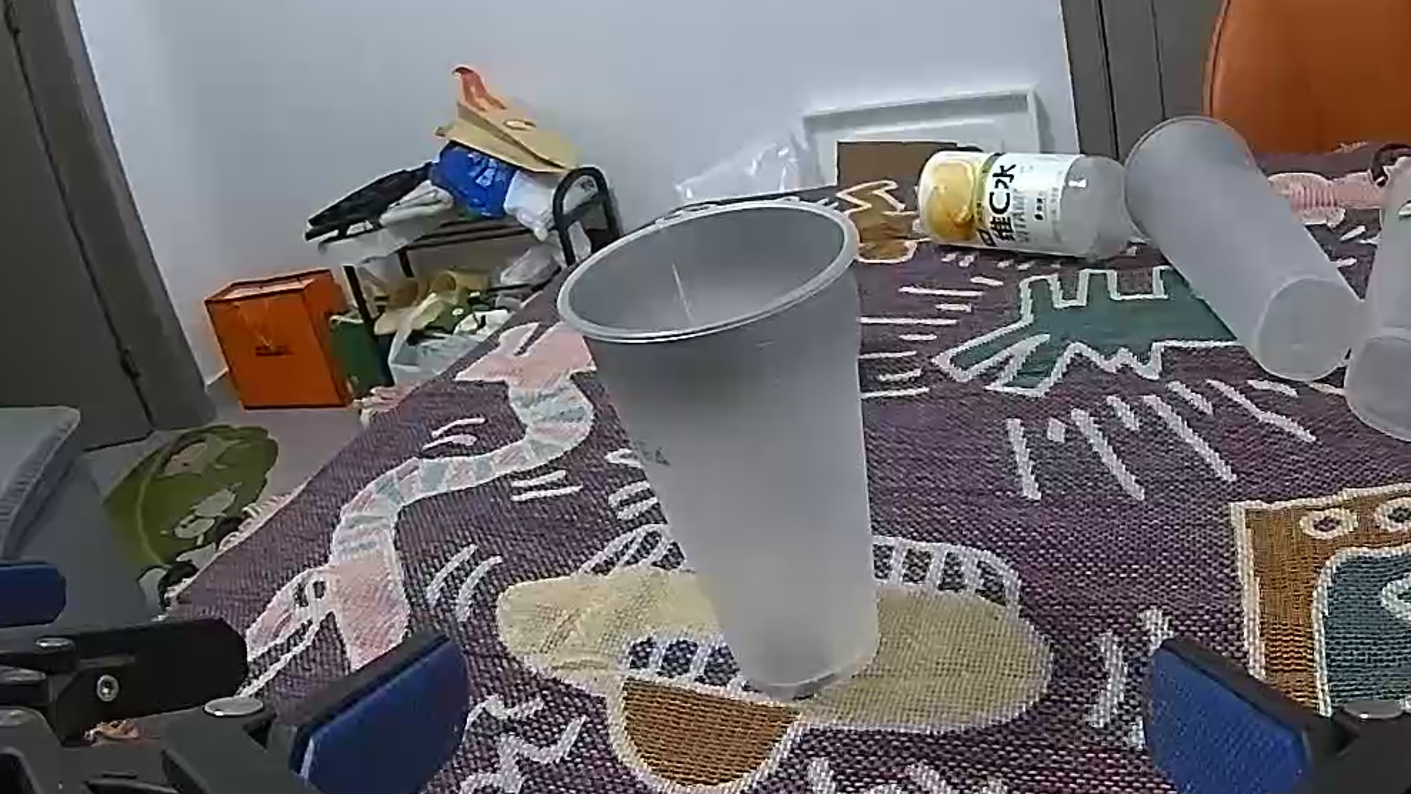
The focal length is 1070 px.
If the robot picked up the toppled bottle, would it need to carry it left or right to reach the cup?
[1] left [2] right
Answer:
1
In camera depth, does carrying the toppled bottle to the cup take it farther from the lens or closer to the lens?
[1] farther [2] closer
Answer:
2
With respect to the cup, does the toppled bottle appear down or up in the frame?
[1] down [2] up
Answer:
2
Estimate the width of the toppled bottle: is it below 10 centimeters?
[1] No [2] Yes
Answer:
2
